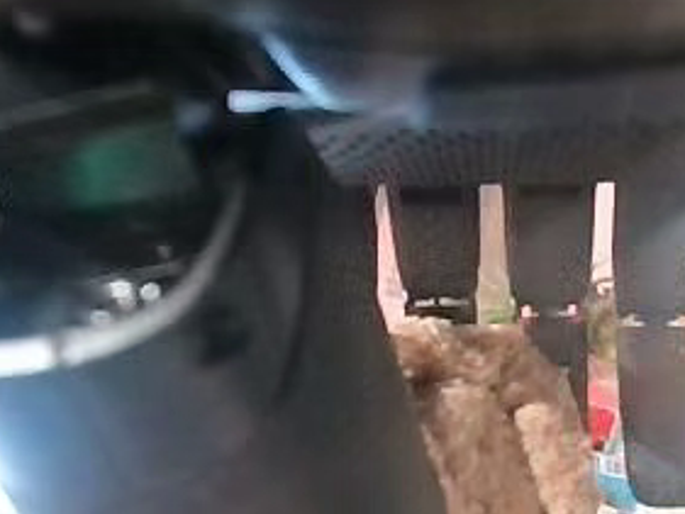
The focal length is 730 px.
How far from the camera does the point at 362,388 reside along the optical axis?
0.069 metres

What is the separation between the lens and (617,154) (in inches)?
2.75

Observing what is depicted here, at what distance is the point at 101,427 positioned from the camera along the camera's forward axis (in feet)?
0.199

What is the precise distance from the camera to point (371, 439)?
7.0 cm

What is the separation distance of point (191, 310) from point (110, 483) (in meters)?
0.018

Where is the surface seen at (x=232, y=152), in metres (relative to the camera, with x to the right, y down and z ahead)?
(-0.008, -0.008, 0.063)

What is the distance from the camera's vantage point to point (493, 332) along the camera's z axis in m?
0.120

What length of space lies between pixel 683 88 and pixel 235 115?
0.035 meters

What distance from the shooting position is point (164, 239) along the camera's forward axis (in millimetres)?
61

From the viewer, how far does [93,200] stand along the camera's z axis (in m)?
0.063

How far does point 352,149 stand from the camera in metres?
0.071

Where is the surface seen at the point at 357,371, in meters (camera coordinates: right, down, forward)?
(0.001, 0.011, 0.068)

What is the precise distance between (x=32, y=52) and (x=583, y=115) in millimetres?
41

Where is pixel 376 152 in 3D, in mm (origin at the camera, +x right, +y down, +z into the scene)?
(3, -9, 71)

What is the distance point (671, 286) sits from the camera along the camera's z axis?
118mm

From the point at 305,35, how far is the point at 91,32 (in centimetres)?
1.5

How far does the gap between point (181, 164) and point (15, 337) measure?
0.018m
